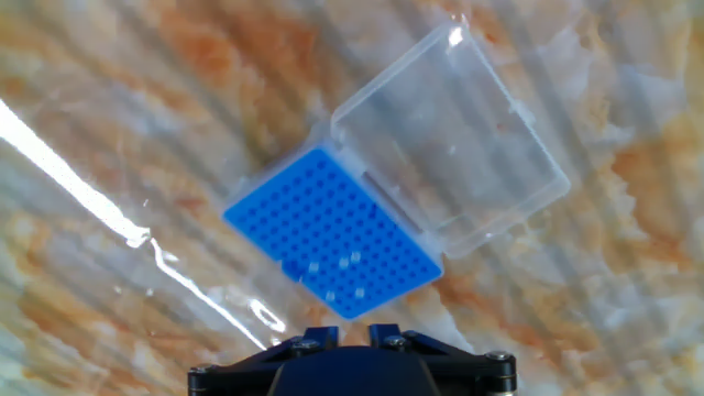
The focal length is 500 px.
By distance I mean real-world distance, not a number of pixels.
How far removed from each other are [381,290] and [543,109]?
151mm

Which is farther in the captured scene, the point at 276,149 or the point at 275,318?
the point at 275,318

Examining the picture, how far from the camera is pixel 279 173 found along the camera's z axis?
0.276 metres

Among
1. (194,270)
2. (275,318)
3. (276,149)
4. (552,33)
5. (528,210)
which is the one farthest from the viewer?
(275,318)

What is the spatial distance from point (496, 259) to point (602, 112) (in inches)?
4.82

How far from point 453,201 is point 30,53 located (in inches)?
10.33

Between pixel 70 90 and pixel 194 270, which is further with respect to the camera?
pixel 194 270

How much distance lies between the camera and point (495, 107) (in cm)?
28.4

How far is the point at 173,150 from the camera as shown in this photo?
0.309m

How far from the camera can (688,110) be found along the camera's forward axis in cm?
28.1

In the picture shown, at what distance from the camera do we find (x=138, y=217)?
1.127 feet

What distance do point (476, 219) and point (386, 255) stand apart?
69 millimetres

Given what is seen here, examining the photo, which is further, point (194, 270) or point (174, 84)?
point (194, 270)

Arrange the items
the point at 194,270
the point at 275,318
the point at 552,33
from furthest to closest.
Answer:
the point at 275,318, the point at 194,270, the point at 552,33

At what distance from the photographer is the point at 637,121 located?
28.7 cm

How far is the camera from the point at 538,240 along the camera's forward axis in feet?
1.127

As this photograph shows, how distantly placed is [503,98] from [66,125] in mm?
259

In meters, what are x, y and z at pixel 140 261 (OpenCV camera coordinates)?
(-0.160, 0.042, 0.369)

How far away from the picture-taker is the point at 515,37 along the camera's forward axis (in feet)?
0.853

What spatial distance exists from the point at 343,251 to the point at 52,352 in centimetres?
30.6

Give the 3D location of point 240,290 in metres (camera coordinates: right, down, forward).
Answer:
(-0.090, 0.066, 0.384)

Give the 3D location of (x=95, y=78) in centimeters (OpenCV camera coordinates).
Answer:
(-14.8, -7.2, 28.3)

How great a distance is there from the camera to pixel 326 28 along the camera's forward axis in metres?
0.261
